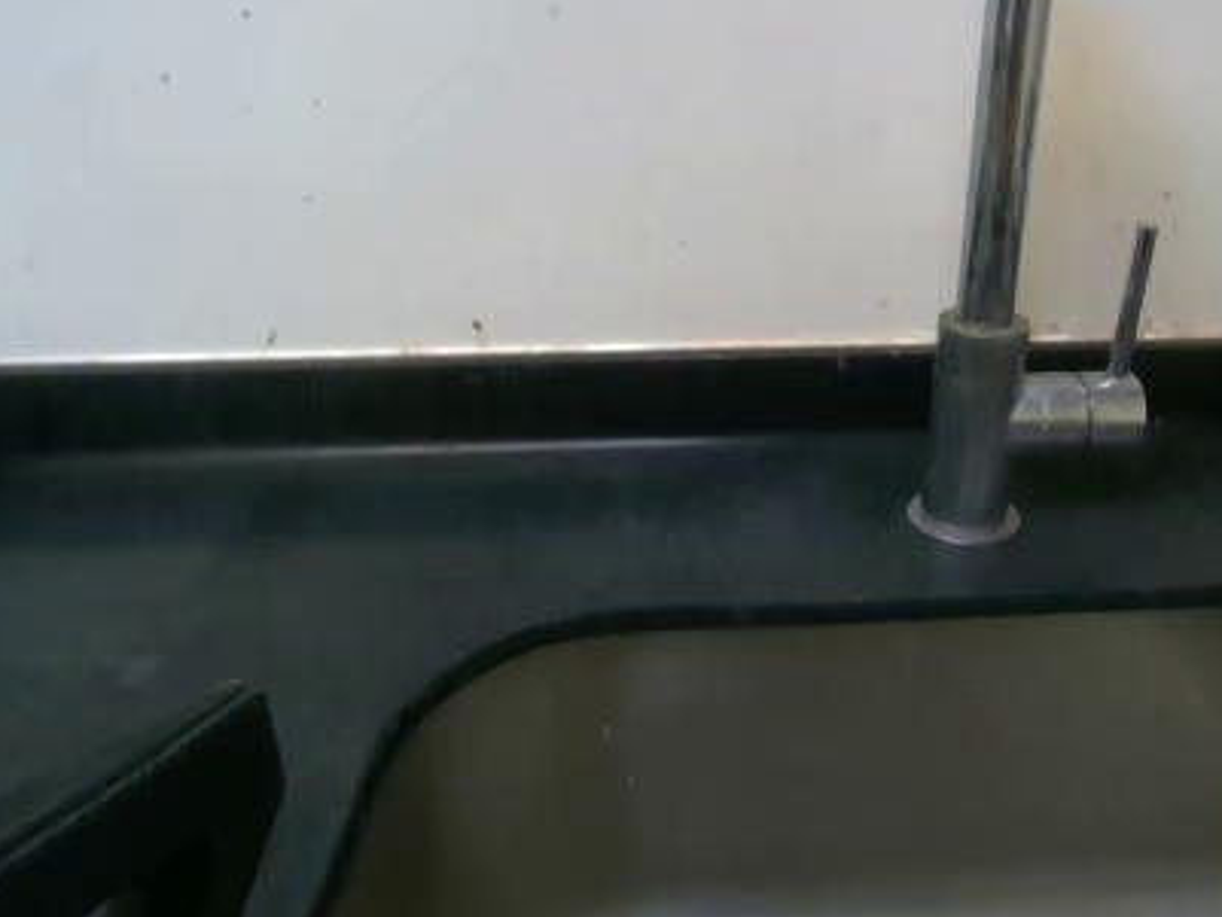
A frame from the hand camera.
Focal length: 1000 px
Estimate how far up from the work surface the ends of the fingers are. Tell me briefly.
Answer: To bring its tips level with the work surface, the hand must descend 173 millimetres.
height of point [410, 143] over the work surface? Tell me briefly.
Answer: Measured up from the work surface, point [410, 143] is at 154 millimetres.
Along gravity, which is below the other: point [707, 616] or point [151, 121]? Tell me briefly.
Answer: The one that's lower is point [707, 616].
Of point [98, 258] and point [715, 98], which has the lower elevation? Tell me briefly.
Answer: The one that's lower is point [98, 258].
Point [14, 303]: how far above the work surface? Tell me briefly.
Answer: Point [14, 303] is 82 millimetres above the work surface.
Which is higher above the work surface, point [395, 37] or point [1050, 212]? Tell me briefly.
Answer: Of point [395, 37] and point [1050, 212], point [395, 37] is higher.
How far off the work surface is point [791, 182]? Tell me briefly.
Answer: Point [791, 182] is 132 millimetres above the work surface.
